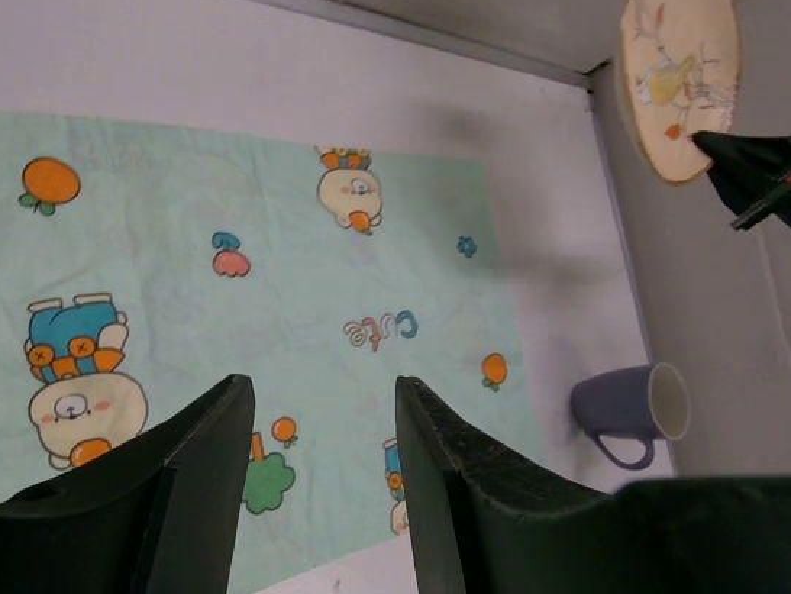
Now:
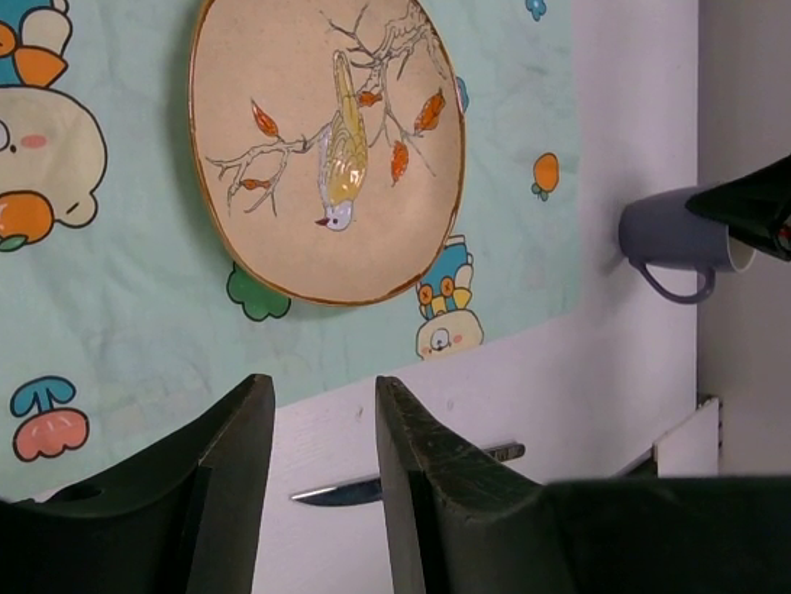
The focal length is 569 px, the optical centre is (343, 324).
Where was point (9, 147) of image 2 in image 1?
[86, 411]
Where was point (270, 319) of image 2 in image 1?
[266, 512]
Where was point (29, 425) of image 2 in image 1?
out of view
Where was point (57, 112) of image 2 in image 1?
[117, 385]
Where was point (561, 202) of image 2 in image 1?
[512, 389]
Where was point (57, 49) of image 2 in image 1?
[118, 347]
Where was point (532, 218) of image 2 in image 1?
[486, 406]
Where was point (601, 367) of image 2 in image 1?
hidden
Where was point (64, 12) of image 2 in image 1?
[124, 323]
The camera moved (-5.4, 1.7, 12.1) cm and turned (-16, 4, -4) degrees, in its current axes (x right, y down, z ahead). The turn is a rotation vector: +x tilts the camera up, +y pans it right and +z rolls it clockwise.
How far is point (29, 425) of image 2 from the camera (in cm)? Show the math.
In image 1: out of view, so can't triangulate
Depth ≈ 25.4 cm
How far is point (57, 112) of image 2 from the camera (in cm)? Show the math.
In image 1: (117, 385)
Lens distortion: small
With the camera's turn undone = (117, 385) rotated by (16, -4, 4) degrees = (68, 206)
Disparity in y = 206 - 112 = 94 px
Pixels from centre = 206 - 324 = -118 px
Depth = (focal length × move down - pixels from centre × move ahead) / disparity = (569 × 1.7 - (-118) × 12.1) / 94 = (967.3 - (-1427.8)) / 94 = 2395.1 / 94 = 25.5 cm
